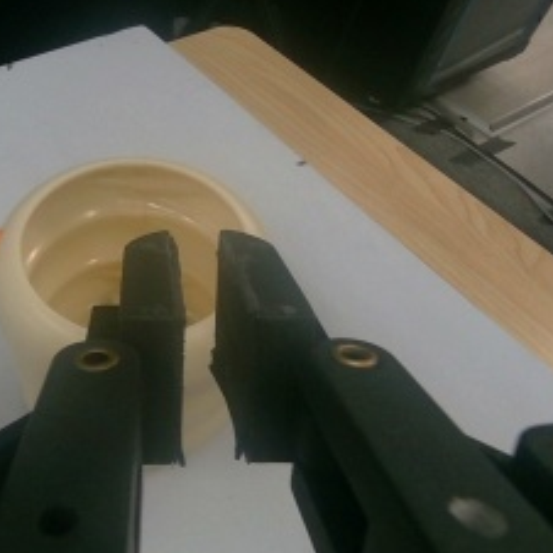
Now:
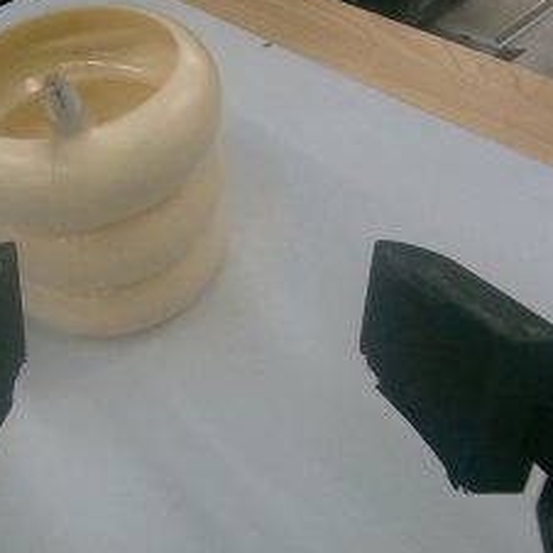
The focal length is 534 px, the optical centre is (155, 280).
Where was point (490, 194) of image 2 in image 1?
[482, 377]
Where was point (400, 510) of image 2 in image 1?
out of view
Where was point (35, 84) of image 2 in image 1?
[92, 212]
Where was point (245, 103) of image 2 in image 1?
[273, 226]
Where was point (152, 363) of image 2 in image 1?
[154, 498]
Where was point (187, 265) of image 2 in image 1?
[206, 419]
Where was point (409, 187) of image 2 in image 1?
[412, 353]
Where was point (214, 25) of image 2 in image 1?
[252, 128]
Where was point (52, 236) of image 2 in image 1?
hidden
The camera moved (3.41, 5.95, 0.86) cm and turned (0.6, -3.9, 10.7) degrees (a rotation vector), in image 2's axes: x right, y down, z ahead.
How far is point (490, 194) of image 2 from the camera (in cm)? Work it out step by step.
Match in image 1: (482, 377)
Lens distortion: small
Corrected for the turn = (482, 377) rotated by (-0.6, 3.9, -10.7) degrees = (548, 318)
Disparity in y = 318 − 194 = 124 px
Pixels from centre = 318 − 280 = 38 px
Depth = (focal length × move down − pixels from centre × move ahead) / disparity = (534 × 5.95 − 38 × 0.86) / 124 = (3177.3 − 32.68) / 124 = 3144.62 / 124 = 25.4 cm
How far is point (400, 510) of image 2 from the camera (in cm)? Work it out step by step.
Match in image 1: out of view, so can't triangulate
Estimated depth ≈ 17.5 cm
